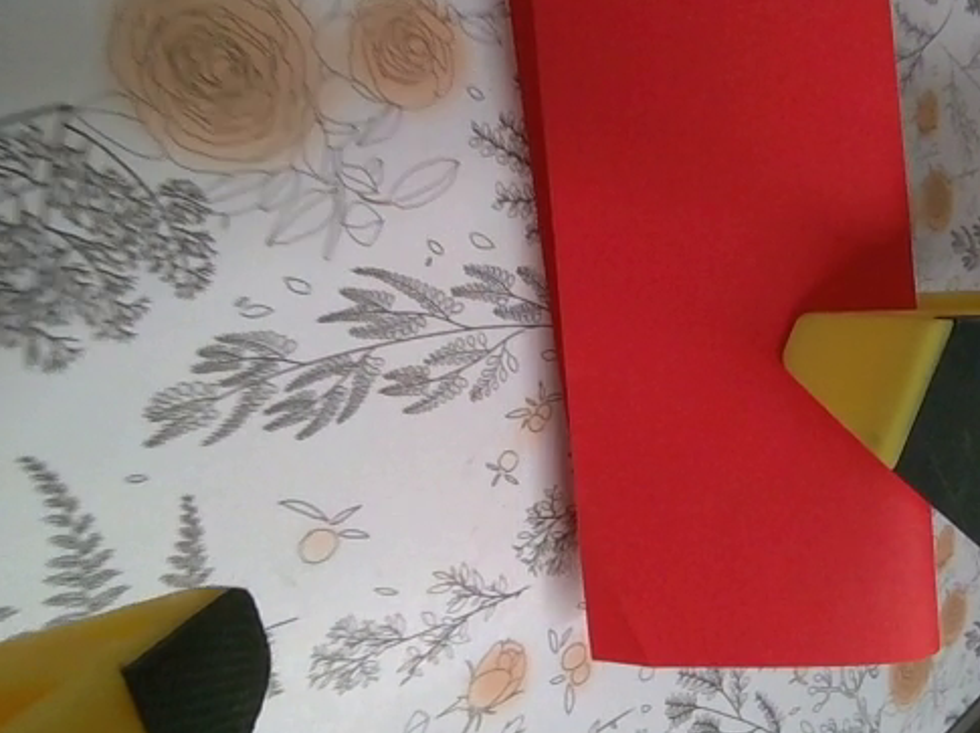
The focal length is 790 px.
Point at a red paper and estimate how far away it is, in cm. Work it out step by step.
Pixel: (720, 148)
Endpoints: (556, 291), (910, 258)
Apparent size = √((910 − 556)² + (291 − 258)²) = 356 px
Actual size ≈ 8.8 cm
Distance from the camera = focal length × actual size ÷ apparent size = 790 × 8.8 ÷ 356 = 19.5 cm
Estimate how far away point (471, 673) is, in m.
0.204
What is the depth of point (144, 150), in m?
0.150
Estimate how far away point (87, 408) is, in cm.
14.6
